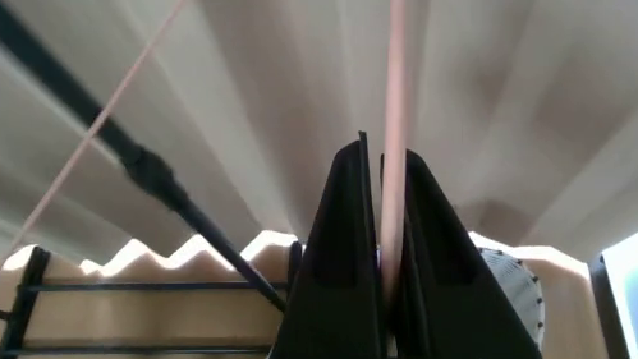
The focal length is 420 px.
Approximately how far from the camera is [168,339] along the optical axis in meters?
1.07

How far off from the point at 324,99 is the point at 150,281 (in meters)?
0.79

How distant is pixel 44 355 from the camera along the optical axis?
1086 mm

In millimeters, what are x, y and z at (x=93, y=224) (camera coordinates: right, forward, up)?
(-545, 1044, -109)

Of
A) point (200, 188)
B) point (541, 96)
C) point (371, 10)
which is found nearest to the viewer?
point (371, 10)

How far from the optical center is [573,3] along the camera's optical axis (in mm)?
464

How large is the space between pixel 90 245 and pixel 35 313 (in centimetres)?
22.5

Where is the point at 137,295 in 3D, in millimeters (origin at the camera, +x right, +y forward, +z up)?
(-475, 1123, -306)

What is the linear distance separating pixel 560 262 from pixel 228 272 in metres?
0.89

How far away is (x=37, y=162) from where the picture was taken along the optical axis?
30.66 inches

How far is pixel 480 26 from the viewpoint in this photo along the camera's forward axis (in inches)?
19.59

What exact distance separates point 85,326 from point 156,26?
91.4cm

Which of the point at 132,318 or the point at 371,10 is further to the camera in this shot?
the point at 132,318

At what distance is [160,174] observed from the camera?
1.236ft

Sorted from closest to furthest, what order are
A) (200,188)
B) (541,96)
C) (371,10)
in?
(371,10) → (541,96) → (200,188)

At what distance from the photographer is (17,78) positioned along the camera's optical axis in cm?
56.9

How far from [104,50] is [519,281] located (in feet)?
2.31

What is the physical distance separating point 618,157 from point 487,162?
8.94 inches

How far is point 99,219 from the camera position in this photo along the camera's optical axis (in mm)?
1030

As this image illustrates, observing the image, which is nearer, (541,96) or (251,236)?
(541,96)

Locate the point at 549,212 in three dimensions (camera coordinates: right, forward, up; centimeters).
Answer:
(53.4, 92.6, -7.7)

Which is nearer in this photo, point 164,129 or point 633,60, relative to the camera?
point 633,60

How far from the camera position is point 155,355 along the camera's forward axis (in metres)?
1.06
